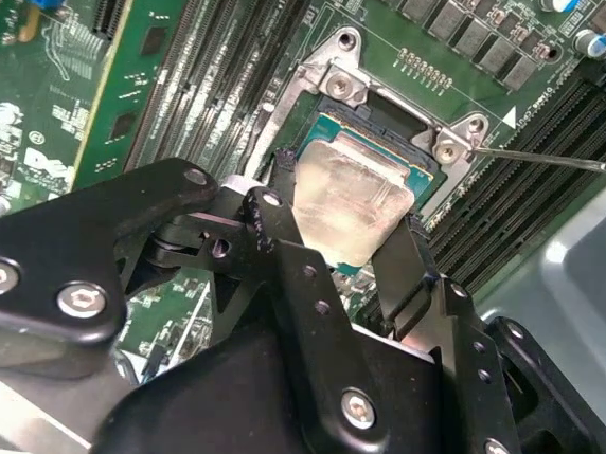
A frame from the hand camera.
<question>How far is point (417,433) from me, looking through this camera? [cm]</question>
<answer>about 7.1 centimetres</answer>
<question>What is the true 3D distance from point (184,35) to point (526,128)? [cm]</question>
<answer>about 12.3 centimetres</answer>
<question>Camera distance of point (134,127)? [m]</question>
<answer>about 0.147 metres</answer>
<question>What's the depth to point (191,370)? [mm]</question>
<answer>about 63 millimetres</answer>
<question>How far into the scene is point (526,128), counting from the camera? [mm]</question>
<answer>about 151 millimetres</answer>
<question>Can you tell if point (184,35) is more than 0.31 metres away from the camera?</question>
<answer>no</answer>
